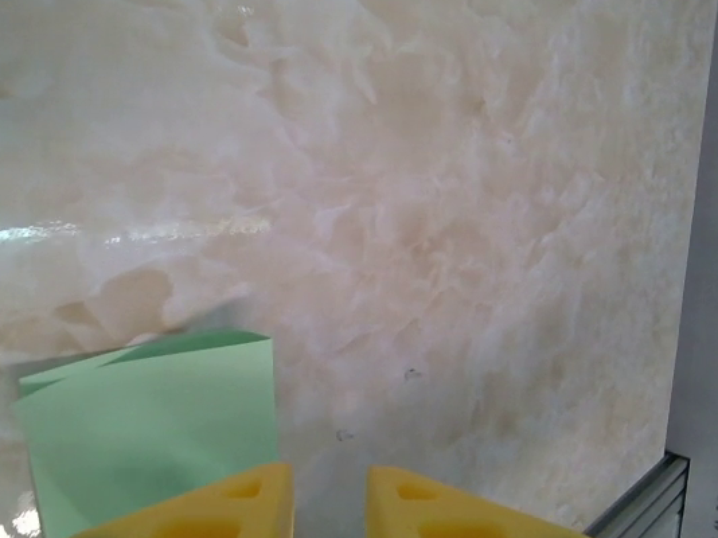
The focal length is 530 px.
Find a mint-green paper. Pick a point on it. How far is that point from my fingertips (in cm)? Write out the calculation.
Where the fingertips would meet: at (330, 489), depth ≈ 9.4 cm
Mint-green paper: at (133, 427), depth ≈ 19.4 cm
Forward = object depth - fingertip depth = 19.4 - 9.4 = 10.0 cm
Right of the fingertips ≈ -7.2 cm
Down from the fingertips ≈ 1.4 cm
Straight-line distance = √(forward² + right² + down²) = √(10.0² + (-7.2)² + 1.4²) = 12.4 cm
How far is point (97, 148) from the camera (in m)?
0.171
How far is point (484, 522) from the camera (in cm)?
7.0
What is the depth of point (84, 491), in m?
0.185
